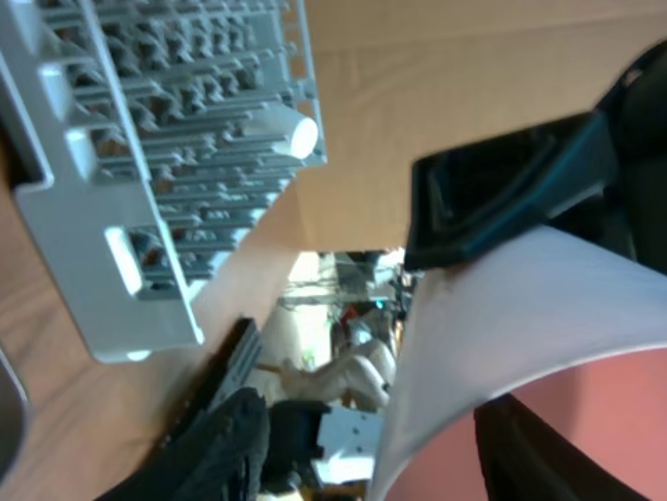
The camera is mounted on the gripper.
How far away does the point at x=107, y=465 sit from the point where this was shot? 40.8 cm.
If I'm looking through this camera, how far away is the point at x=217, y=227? 55.7 cm.
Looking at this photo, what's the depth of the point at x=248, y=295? 71.0 cm.
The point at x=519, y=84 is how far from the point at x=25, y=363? 79.5 cm.
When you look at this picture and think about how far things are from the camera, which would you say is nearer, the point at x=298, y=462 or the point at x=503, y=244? The point at x=503, y=244.
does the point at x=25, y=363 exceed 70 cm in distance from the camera No.
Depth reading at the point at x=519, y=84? 77.4 cm.
